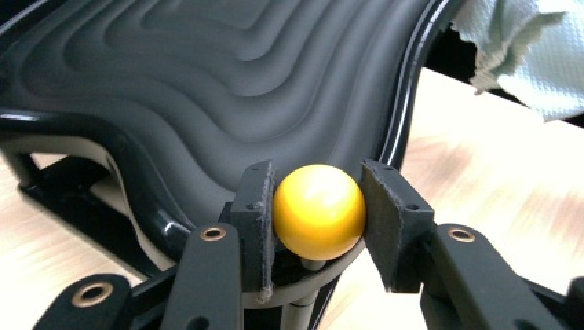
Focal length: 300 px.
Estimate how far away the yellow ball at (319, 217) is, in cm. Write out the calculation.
True size ≈ 2.9 cm
Endpoints: (319, 165), (319, 259)
Apparent size = 259 - 165 = 94 px
Distance from the camera = focal length × true size / apparent size = 300 × 2.9 / 94 = 9.3 cm
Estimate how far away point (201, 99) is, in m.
0.168
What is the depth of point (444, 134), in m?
0.398
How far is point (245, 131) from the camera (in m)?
0.159
